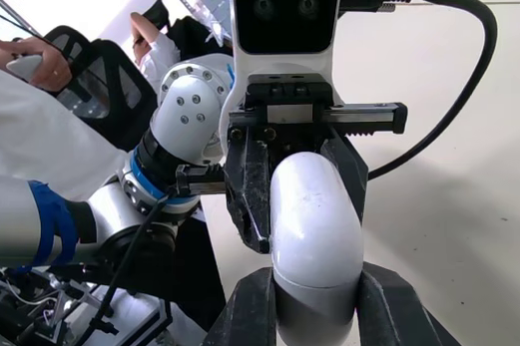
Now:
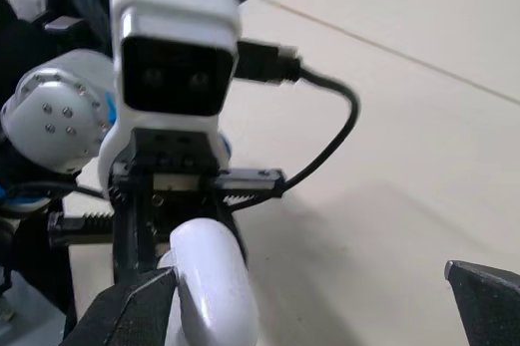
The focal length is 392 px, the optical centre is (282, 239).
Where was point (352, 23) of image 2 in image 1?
out of view
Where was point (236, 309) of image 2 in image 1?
moved
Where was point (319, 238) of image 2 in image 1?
[473, 204]
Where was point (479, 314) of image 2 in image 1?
on the gripper
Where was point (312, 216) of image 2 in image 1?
[460, 184]
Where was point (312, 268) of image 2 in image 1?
[471, 235]
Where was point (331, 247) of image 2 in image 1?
[490, 210]
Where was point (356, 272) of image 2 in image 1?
out of view
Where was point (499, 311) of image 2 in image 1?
on the gripper
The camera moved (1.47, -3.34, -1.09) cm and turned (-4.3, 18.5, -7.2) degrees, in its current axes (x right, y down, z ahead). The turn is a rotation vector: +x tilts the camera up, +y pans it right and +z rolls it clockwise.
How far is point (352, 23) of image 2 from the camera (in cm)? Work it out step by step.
Same point in image 1: out of view, so can't triangulate
Estimated depth ≈ 49.0 cm
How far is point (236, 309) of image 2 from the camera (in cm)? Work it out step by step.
Same point in image 1: it moved, so can't triangulate
Estimated depth ≈ 9.6 cm
